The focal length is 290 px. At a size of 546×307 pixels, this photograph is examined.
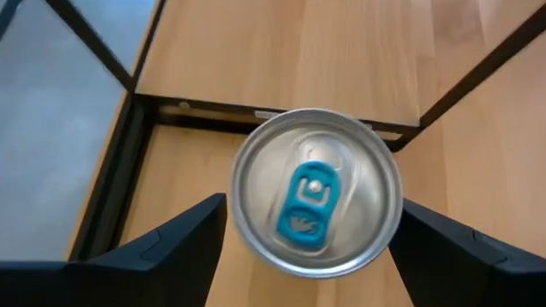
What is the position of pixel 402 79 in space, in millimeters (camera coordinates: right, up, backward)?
(92, 52, -201)

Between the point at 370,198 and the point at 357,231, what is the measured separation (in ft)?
0.03

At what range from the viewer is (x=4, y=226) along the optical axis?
37.79 inches

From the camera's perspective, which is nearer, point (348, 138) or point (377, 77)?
point (348, 138)

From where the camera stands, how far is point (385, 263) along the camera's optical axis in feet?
0.66

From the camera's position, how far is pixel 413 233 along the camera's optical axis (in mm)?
83

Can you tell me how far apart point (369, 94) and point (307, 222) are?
14.2 centimetres

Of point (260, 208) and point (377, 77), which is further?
point (377, 77)

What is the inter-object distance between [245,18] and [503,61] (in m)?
0.17

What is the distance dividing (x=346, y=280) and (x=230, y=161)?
0.12 metres

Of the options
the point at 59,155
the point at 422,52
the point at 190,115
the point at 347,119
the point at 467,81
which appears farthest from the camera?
the point at 59,155

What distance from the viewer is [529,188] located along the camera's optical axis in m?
0.22

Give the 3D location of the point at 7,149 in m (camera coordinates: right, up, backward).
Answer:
(-0.979, 0.014, -1.056)

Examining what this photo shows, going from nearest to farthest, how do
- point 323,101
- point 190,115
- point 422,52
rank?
point 323,101, point 190,115, point 422,52

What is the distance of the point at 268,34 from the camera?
0.21m

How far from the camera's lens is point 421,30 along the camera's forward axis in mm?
273

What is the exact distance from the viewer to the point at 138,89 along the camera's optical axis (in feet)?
0.65

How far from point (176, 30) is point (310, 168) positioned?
0.18 metres

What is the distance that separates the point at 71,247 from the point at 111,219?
0.092ft

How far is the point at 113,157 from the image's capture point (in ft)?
0.68

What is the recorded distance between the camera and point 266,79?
0.20m

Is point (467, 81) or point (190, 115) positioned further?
point (190, 115)

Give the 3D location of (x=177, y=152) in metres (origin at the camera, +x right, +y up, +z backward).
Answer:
(-0.076, 0.001, -0.228)
